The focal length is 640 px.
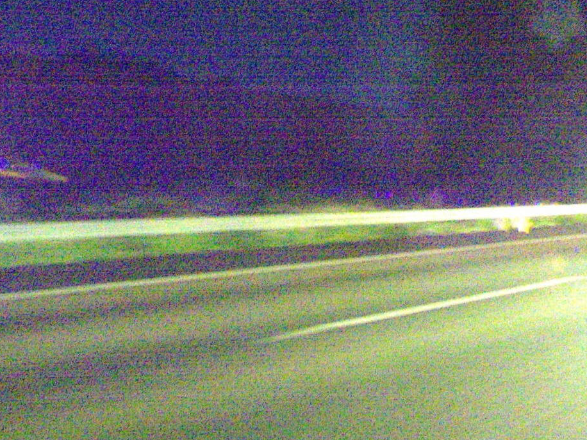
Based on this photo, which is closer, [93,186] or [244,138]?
[93,186]

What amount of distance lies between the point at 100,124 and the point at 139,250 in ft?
20.8

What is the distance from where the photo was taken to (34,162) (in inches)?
678

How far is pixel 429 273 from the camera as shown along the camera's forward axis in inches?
427

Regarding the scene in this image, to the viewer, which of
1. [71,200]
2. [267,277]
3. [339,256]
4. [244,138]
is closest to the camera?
[267,277]

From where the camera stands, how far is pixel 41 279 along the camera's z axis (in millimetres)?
9640

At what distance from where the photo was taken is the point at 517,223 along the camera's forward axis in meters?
23.3

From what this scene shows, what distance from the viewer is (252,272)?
10.8 m

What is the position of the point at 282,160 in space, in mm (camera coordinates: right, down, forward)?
(-386, -2087, 23034)

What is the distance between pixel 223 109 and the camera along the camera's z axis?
21187 millimetres

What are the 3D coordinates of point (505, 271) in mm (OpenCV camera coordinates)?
(3678, 853, 11201)

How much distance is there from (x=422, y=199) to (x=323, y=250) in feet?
43.6

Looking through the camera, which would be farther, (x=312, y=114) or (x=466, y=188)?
(x=466, y=188)

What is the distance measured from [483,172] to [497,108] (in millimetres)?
3131

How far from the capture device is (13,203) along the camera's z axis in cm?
1588

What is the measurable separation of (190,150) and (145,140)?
1604 mm

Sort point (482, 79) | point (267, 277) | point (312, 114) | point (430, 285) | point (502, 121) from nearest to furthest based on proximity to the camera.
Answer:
point (430, 285), point (267, 277), point (312, 114), point (482, 79), point (502, 121)

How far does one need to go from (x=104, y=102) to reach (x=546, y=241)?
12860 mm

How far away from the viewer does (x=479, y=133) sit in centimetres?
3070

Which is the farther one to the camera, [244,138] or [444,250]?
[244,138]

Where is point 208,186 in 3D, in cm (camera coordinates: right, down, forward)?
(-276, -106, 2056)

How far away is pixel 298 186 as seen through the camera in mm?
22918

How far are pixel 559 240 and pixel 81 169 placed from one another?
13179 mm
